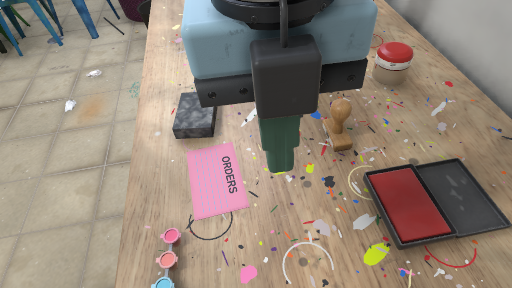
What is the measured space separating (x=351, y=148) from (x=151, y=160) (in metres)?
0.32

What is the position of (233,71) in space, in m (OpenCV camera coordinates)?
(-0.012, -0.038, 0.164)

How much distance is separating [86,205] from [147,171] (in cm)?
105.9

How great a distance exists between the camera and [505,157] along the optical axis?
1.494 ft

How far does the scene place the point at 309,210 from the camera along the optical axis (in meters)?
0.42

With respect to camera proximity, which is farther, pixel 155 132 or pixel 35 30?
pixel 35 30

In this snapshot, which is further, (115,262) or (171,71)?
(115,262)

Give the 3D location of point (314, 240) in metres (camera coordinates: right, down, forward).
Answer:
(0.073, 0.121, 0.391)

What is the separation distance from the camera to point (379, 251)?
37.6 centimetres

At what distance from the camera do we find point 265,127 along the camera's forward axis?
0.693ft

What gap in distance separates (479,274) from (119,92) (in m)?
1.93

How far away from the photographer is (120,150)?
1.56m

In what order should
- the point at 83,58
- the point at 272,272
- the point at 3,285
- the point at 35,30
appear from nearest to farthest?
the point at 272,272 < the point at 3,285 < the point at 83,58 < the point at 35,30

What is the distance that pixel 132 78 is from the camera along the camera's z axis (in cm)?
197.1

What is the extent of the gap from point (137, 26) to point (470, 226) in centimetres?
258.9

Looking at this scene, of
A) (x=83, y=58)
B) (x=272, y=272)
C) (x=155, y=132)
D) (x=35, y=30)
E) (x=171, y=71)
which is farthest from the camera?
(x=35, y=30)

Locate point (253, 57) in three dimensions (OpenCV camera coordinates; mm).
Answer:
(-1, -39, 141)

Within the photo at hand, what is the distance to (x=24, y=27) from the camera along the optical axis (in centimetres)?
257.6

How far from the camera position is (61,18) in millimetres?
2641

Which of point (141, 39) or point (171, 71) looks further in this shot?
point (141, 39)

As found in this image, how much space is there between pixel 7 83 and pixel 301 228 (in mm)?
2396

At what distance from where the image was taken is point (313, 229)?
402 millimetres

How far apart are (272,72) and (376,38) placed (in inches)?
25.38
